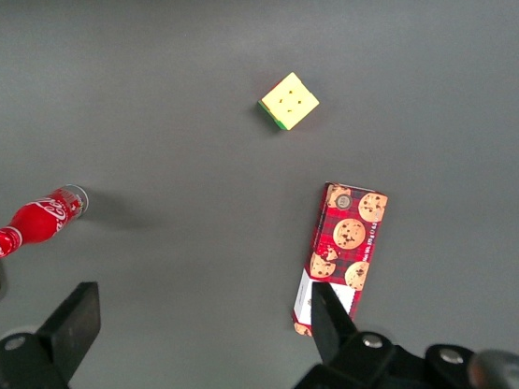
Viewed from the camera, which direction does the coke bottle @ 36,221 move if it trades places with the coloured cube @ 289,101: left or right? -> right
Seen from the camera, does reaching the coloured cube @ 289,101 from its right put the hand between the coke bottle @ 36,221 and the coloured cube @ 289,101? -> no
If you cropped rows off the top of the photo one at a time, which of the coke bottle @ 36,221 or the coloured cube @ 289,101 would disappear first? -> the coloured cube
